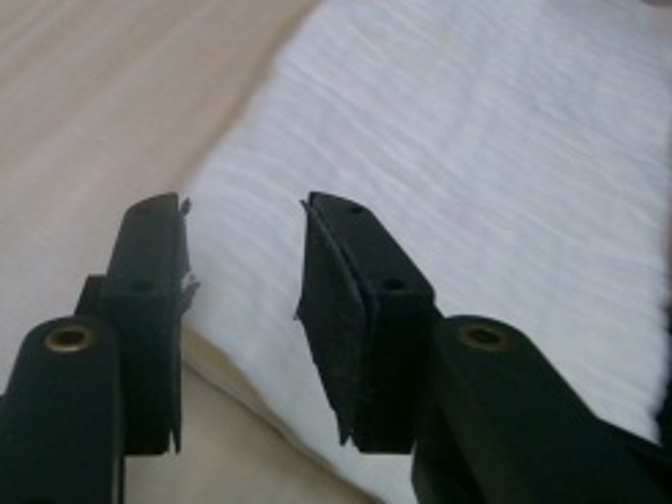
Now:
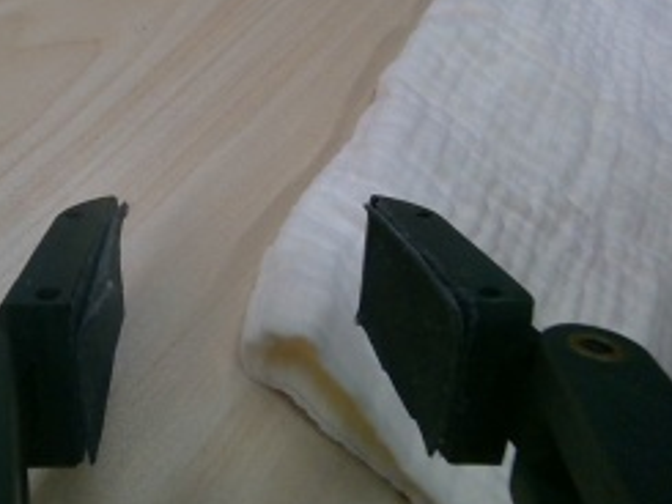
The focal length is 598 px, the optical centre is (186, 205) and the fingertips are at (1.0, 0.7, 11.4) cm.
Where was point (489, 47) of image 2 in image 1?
[381, 27]
